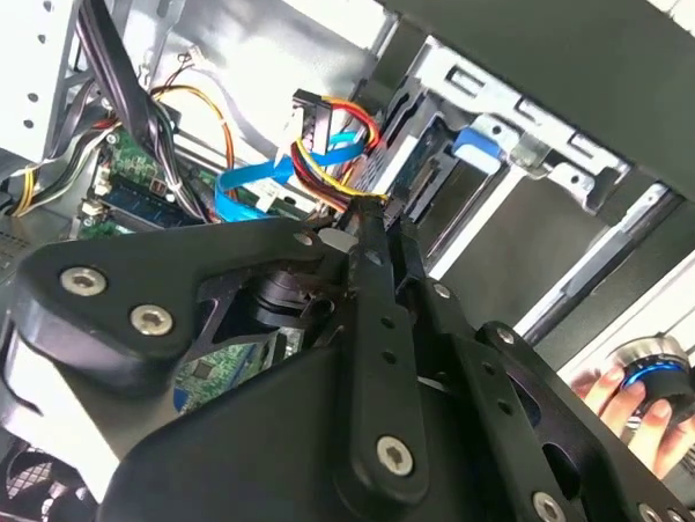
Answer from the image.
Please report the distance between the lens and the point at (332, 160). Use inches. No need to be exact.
about 8 inches
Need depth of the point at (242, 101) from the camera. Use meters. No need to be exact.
about 0.31 meters
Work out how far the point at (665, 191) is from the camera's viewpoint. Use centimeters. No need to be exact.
about 16 centimeters
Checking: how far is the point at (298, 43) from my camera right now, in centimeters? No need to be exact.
about 29 centimeters
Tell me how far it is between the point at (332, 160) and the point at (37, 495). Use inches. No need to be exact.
about 13 inches
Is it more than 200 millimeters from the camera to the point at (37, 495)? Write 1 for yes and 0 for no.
1
